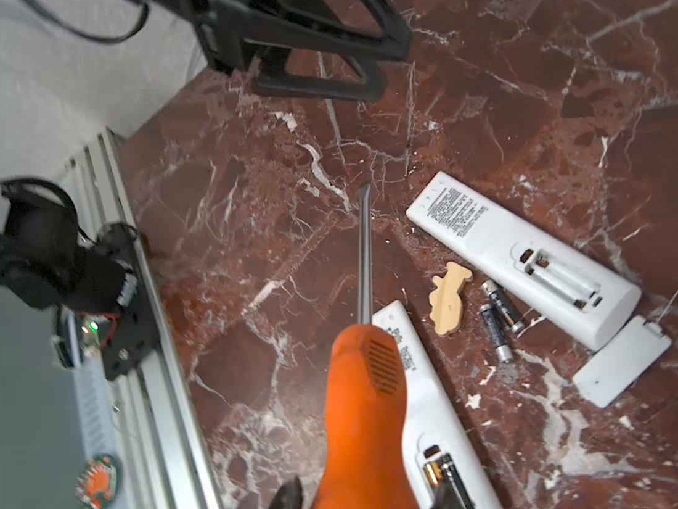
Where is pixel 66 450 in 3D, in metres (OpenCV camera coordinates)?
(-0.288, 0.194, 0.454)

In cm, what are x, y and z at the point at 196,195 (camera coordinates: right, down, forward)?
(-17.7, -6.9, 53.6)

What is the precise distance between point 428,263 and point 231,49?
0.730ft

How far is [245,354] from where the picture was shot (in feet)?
1.335

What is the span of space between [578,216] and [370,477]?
30.6 centimetres

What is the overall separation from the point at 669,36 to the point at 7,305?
83.4cm

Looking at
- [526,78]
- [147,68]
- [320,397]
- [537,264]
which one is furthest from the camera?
[147,68]

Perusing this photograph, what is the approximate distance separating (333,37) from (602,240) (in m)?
0.244

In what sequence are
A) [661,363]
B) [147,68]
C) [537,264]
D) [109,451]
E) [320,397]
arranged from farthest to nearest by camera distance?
[147,68] > [109,451] > [320,397] > [537,264] > [661,363]

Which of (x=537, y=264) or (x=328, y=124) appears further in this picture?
(x=328, y=124)

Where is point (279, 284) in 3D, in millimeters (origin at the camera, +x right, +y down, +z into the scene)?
(-59, 29, 422)

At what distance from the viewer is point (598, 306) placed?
0.871 ft

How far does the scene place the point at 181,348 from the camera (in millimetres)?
445

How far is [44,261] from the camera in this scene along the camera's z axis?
1.315 feet

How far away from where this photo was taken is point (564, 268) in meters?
0.295

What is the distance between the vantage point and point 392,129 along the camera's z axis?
17.27 inches

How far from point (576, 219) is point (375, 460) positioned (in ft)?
0.986

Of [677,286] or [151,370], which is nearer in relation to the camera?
[677,286]

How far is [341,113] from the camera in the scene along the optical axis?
482mm

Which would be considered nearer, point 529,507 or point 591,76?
point 529,507

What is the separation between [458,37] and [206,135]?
0.340 meters

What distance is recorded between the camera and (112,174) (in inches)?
25.26

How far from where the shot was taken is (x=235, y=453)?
369 mm
